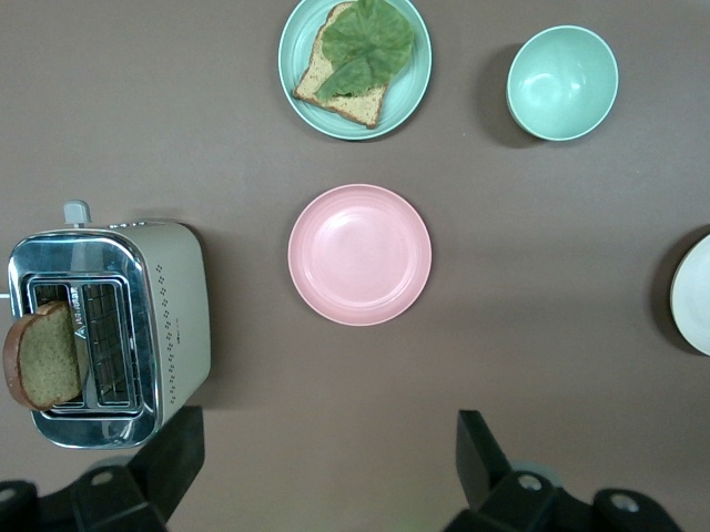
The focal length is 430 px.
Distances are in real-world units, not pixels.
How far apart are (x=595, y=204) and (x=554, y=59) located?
202mm

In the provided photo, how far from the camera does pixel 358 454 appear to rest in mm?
667

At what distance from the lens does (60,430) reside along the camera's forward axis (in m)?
0.484

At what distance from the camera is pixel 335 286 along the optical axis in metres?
0.623

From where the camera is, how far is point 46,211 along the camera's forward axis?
0.621m

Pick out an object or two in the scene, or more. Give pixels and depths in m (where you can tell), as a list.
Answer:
- pale pink plate [361,254]: 0.616 m
- beige plate [695,294]

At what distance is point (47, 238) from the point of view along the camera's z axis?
44.8 centimetres

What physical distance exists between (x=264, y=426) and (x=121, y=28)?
604mm

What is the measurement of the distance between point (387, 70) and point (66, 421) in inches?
22.40

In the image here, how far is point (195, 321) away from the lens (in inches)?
22.43

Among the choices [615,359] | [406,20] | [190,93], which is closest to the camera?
[406,20]

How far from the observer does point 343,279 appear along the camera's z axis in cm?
62.2

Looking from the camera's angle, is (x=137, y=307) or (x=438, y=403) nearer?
(x=137, y=307)

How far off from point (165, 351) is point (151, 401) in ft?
0.186

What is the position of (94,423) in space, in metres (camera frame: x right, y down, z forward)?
(-0.299, 0.174, 0.483)

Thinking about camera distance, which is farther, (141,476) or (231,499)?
(231,499)

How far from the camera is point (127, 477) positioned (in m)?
0.107

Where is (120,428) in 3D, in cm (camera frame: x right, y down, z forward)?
(-27.0, 17.9, 48.4)
